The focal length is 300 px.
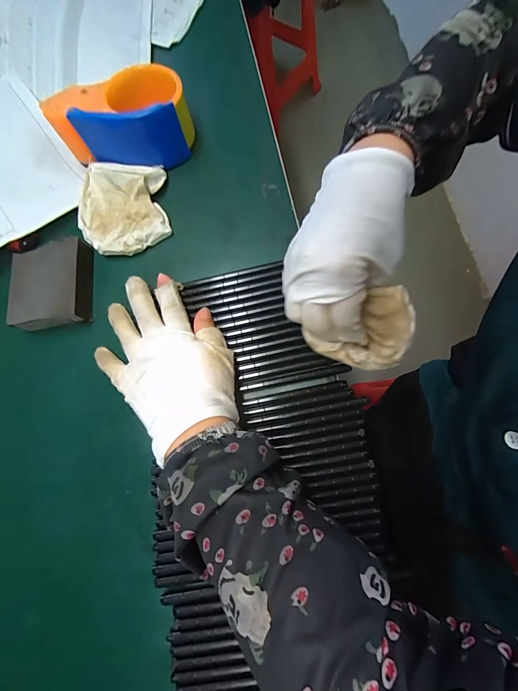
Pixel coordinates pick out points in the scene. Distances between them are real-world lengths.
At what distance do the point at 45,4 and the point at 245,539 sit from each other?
0.633m

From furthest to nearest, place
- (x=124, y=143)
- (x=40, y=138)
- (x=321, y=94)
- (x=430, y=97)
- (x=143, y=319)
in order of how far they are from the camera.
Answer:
1. (x=321, y=94)
2. (x=40, y=138)
3. (x=124, y=143)
4. (x=143, y=319)
5. (x=430, y=97)

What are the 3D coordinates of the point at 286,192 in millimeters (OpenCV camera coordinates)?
(27, -154, 304)

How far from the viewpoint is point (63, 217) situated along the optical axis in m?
0.328

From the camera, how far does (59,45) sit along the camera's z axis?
1.206 feet

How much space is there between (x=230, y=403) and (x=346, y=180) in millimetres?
172

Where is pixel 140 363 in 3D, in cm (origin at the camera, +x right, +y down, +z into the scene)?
(-9.8, 1.5, 25.0)

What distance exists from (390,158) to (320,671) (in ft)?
0.848

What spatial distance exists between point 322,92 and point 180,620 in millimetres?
1677

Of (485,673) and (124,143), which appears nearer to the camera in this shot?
(485,673)

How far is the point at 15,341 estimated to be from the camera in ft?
1.060

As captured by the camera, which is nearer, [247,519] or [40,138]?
[247,519]

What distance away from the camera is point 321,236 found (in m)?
0.193

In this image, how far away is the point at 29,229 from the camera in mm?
316

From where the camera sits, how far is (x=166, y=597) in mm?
227

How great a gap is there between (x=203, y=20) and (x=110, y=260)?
35.1 cm

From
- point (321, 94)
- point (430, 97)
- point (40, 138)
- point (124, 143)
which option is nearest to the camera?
point (430, 97)

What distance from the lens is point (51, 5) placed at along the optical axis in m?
0.382

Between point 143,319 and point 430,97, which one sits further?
point 143,319

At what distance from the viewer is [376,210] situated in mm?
181

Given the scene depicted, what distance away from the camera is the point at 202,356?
23.1 cm

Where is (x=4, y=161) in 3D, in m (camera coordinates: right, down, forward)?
(-0.282, -0.203, 0.334)

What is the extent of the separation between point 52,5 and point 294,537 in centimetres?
64.0
